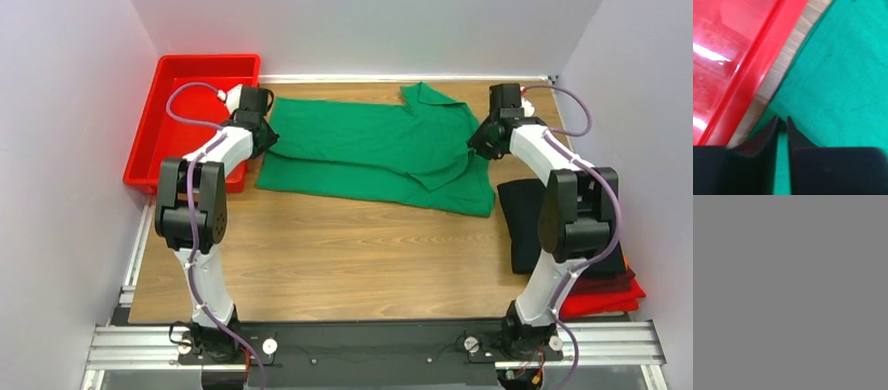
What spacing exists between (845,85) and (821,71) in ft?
0.124

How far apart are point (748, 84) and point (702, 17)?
10.1 cm

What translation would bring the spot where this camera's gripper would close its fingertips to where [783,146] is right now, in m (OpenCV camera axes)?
(-0.001, 0.040, 0.047)

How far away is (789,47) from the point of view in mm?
182

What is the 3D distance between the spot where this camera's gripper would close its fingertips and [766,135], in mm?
53

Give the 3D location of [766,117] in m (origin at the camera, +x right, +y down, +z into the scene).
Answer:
(-0.028, 0.024, 0.186)

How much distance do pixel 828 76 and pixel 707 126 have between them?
0.150 meters

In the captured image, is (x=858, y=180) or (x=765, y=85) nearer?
(x=858, y=180)

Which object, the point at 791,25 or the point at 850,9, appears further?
the point at 850,9

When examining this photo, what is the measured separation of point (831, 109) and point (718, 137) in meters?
0.144

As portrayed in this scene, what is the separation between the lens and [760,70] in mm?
101

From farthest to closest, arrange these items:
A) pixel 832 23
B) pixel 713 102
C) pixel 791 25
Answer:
1. pixel 832 23
2. pixel 713 102
3. pixel 791 25

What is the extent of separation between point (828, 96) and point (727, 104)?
0.440ft

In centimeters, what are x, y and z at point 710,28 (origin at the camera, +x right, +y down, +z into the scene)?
(-7.8, -6.7, 15.3)

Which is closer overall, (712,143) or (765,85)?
(712,143)

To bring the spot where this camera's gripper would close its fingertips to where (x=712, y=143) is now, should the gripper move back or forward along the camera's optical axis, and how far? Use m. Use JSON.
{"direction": "back", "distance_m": 0.047}

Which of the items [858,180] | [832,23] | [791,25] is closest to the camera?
[858,180]

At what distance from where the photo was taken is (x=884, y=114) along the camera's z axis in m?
0.229

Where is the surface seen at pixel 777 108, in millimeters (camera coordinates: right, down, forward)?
(-16, 13, 188)

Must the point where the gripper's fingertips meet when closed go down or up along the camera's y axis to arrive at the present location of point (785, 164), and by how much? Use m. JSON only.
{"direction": "down", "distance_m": 0.066}

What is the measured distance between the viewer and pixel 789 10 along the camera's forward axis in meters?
0.100

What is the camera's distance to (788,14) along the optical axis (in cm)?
10.0

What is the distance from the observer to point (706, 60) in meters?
0.157

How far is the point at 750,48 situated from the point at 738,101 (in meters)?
0.085

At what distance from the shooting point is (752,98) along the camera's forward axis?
10.2 centimetres

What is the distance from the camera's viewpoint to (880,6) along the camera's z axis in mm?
200

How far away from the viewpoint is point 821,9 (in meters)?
0.184
